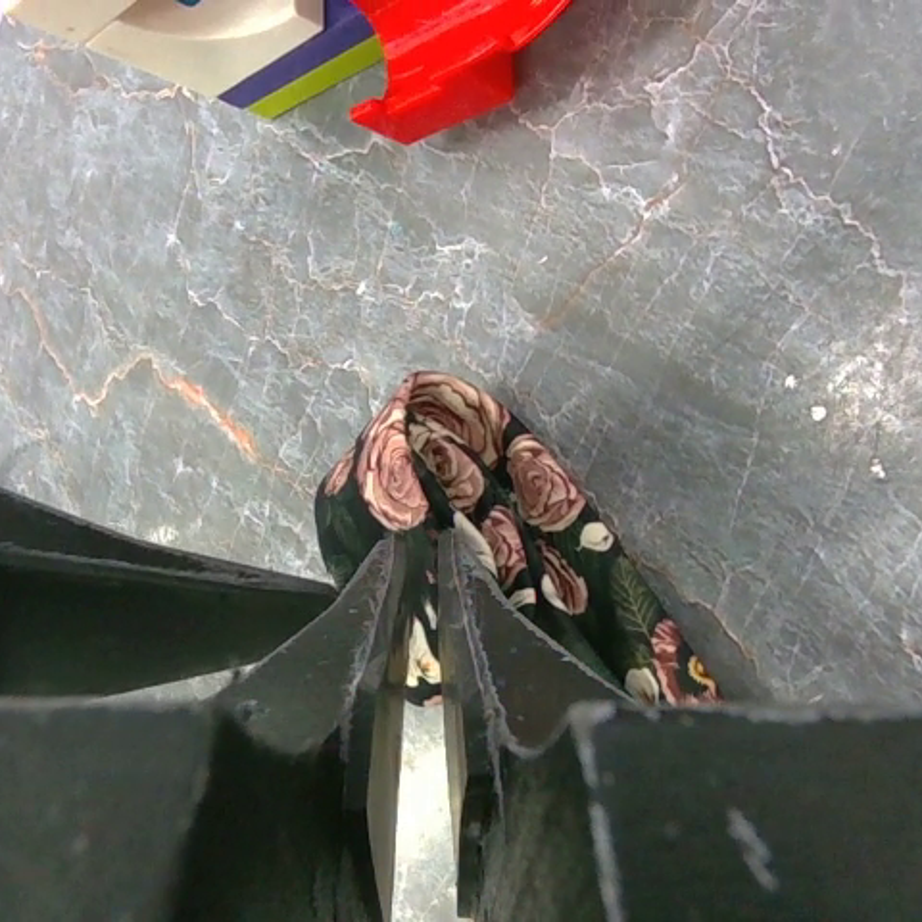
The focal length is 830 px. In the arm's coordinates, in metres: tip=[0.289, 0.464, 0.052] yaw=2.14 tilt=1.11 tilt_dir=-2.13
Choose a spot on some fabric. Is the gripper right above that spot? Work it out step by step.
Fabric: at (448, 465)
Going straight down, the gripper lands at: (434, 556)
Offset right in the image ≈ -0.006 m
Offset up in the image ≈ 0.017 m
Image right, in the arm's axes = (cos(yaw), sin(yaw)) = (cos(2.14), sin(2.14)) = (-0.539, 0.842)
Image up, in the arm's axes = (-sin(yaw), cos(yaw)) = (-0.842, -0.539)
Move = offset right · image right + offset up · image up = -0.006 · (-0.539, 0.842) + 0.017 · (-0.842, -0.539) = (-0.011, -0.014) m
Goal = tip + move = (0.289, 0.464) + (-0.011, -0.014) = (0.278, 0.450) m
Length of the move = √((-0.011)² + (-0.014)²) = 0.018 m
Lined up (within 0.02 m)? 0.018 < 0.02, so yes
